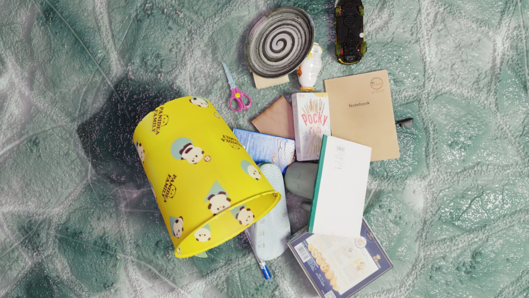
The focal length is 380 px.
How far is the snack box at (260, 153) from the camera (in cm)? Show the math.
Opposite edges: (232, 131), (295, 144)
Real size parallel to the image plane ≈ 14.9 cm
Size in pixels = √((295 − 232)² + (144 − 131)²) = 64 px
Depth = focal length × real size / size in pixels = 380 × 14.9 / 64 = 88.5 cm
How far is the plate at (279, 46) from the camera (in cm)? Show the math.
Opposite edges: (279, 7), (279, 76)
Real size parallel to the image plane ≈ 16.0 cm
Size in pixels = 76 − 7 = 69 px
Depth = focal length × real size / size in pixels = 380 × 16.0 / 69 = 88.1 cm
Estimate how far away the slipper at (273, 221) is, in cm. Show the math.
Opposite edges: (261, 162), (274, 258)
Real size parallel to the image plane ≈ 22.6 cm
Size in pixels = √((274 − 261)² + (258 − 162)²) = 97 px
Depth = focal length × real size / size in pixels = 380 × 22.6 / 97 = 88.5 cm
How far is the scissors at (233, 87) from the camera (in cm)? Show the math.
Opposite edges: (224, 62), (233, 111)
Real size parallel to the image plane ≈ 12.2 cm
Size in pixels = √((233 − 224)² + (111 − 62)²) = 50 px
Depth = focal length × real size / size in pixels = 380 × 12.2 / 50 = 92.7 cm
